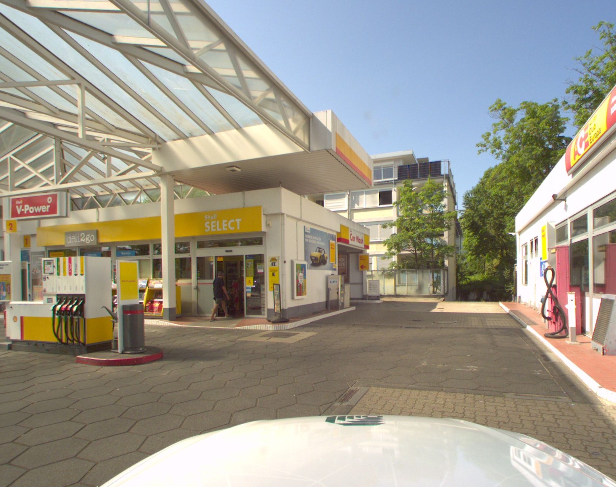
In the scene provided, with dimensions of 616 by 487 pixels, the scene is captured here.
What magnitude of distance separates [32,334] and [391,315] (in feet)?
34.6

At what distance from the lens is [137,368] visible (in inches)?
245

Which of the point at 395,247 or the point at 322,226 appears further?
the point at 395,247

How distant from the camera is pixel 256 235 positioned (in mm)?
12156

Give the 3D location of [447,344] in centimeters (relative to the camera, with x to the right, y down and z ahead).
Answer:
(297, 212, 702)

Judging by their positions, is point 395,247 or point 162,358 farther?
point 395,247

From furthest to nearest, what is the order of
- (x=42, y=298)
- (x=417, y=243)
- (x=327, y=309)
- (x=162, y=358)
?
(x=417, y=243) → (x=327, y=309) → (x=42, y=298) → (x=162, y=358)

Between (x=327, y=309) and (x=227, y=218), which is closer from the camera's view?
(x=227, y=218)

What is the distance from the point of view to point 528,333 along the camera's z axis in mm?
7812

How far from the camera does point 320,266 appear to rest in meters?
14.5

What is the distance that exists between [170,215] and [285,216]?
396cm

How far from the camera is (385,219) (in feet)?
94.2

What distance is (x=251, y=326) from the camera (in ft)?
34.6

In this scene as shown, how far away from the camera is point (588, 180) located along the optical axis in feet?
23.3

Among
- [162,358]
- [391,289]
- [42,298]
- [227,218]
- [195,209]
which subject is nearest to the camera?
[162,358]

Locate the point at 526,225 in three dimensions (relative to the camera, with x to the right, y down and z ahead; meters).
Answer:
(9.89, -0.81, 15.03)

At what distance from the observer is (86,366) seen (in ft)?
21.3

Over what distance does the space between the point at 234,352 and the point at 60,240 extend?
12348mm

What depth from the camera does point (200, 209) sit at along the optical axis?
42.6 feet

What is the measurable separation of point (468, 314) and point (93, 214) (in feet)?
50.0

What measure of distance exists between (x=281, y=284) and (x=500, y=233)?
2929cm

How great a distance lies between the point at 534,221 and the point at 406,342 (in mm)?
9283

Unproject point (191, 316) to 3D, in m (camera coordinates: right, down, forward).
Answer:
(-4.11, 2.63, 13.02)
